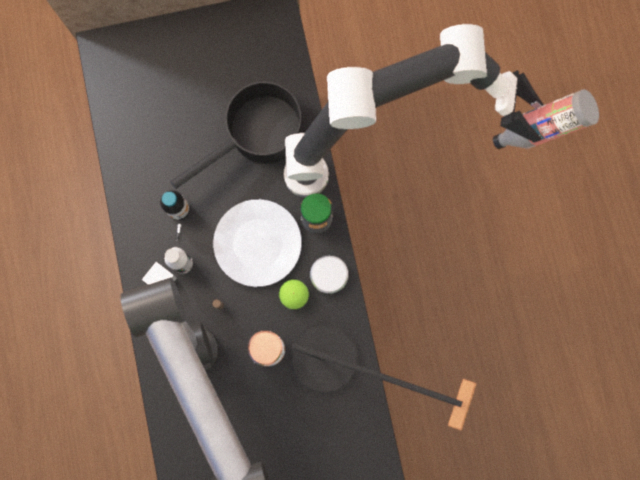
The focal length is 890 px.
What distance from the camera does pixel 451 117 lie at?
3047 millimetres

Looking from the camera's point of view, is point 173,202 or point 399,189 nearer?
point 173,202

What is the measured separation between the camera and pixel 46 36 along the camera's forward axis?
3.103 metres

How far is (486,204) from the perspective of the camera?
300.0cm

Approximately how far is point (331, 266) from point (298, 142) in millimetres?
321

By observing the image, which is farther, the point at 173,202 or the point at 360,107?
the point at 173,202

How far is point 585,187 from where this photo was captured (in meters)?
3.006

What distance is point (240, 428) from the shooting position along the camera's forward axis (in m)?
1.974

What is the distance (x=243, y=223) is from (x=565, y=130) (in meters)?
0.758

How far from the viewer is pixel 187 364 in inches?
63.84

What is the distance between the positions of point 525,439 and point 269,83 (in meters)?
1.550

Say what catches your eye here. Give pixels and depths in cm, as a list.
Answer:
- jar (316, 213): 191.3 cm

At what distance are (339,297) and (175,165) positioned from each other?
49.1 cm

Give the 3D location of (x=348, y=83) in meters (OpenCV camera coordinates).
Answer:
(0.047, -0.258, 1.461)

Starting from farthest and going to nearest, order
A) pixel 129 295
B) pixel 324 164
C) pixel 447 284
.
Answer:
pixel 447 284 → pixel 324 164 → pixel 129 295

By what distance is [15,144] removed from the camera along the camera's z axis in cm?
304.5

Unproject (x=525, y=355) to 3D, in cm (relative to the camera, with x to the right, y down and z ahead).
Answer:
(67.8, 38.1, 292.3)

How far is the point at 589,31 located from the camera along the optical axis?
10.136 feet
